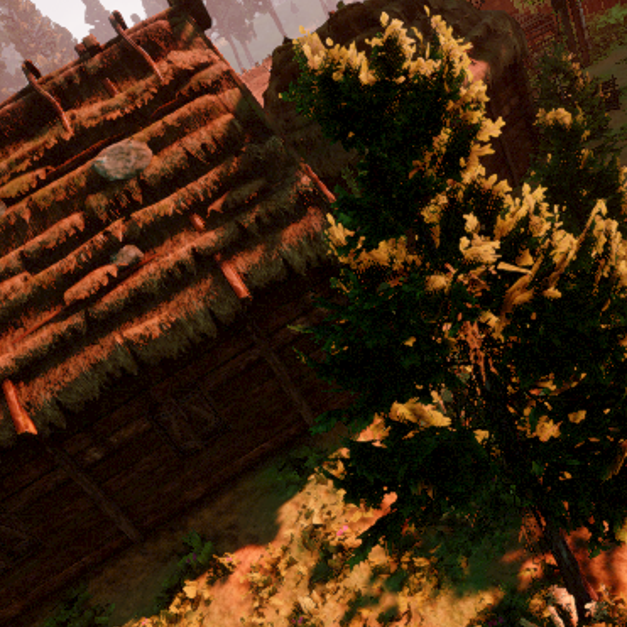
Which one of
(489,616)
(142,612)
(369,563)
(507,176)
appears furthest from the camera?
(507,176)

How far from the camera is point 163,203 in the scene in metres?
9.54

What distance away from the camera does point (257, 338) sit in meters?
9.66

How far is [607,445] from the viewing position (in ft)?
13.0

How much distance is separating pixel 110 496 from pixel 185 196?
5.61m

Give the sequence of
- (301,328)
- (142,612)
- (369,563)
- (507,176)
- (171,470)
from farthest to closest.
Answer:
1. (507,176)
2. (171,470)
3. (142,612)
4. (369,563)
5. (301,328)

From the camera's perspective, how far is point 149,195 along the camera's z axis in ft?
32.3

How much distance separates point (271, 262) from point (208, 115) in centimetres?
330

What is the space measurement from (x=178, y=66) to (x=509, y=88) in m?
10.5

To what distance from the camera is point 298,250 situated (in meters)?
9.09

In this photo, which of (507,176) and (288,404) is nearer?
(288,404)

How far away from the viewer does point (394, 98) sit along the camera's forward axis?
3.66 m

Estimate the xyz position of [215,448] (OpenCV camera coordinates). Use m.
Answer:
(-1.87, 2.58, 10.13)

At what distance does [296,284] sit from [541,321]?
19.8ft

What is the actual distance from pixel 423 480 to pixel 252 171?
22.7 feet

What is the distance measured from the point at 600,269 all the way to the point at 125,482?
8810 mm

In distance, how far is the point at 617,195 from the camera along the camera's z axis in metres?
9.14

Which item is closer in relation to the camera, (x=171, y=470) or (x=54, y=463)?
(x=54, y=463)

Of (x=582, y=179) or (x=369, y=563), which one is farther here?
(x=582, y=179)

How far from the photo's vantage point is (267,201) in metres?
9.26

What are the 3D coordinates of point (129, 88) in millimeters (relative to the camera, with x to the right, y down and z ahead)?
(-3555, -4301, 10605)

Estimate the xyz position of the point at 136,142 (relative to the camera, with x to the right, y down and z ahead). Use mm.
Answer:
(-3262, -3108, 10055)

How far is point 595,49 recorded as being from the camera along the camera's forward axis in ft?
78.7
